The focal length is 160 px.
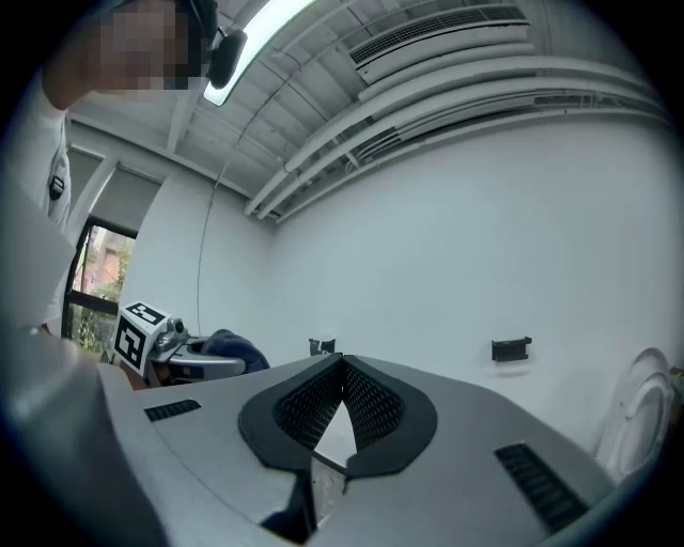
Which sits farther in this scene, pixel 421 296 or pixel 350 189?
pixel 350 189

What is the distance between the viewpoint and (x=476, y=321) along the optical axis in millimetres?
641

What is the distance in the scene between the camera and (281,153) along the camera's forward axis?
138.1cm

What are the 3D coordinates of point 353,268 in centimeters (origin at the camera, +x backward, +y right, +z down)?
(-115.2, 5.9, -4.8)

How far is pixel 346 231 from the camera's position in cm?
128.5

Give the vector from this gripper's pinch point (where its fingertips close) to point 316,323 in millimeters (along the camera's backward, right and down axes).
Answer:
(-1116, -213, 321)

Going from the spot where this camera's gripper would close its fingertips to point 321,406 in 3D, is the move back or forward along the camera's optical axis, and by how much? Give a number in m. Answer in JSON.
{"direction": "back", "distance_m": 0.031}

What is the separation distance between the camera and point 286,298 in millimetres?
1520

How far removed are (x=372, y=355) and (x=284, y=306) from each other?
3.238 feet

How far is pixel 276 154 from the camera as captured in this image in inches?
53.80

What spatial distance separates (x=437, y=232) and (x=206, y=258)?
2.00m

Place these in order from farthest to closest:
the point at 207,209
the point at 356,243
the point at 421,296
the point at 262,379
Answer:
the point at 207,209, the point at 356,243, the point at 421,296, the point at 262,379

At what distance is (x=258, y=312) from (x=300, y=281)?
714 millimetres

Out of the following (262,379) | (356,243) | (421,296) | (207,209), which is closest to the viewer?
(262,379)

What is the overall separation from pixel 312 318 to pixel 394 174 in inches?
52.82

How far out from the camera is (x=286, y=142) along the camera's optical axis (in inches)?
50.30

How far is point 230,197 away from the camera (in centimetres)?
159.6

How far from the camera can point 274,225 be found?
2074 mm

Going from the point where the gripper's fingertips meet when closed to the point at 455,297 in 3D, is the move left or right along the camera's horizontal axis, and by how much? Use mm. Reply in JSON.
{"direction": "right", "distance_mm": 573}

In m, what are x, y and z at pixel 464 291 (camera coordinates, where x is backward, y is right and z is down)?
(-0.709, 0.605, 0.080)

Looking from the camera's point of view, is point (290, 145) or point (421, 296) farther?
point (290, 145)

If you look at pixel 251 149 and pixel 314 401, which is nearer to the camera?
pixel 314 401

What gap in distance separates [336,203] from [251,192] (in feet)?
3.39

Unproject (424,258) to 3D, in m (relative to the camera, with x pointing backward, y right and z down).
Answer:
(-0.875, 0.461, -0.101)

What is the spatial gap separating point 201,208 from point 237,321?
49.95 inches

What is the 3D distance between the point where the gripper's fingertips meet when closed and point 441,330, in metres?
0.83

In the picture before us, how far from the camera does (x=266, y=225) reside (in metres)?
1.97
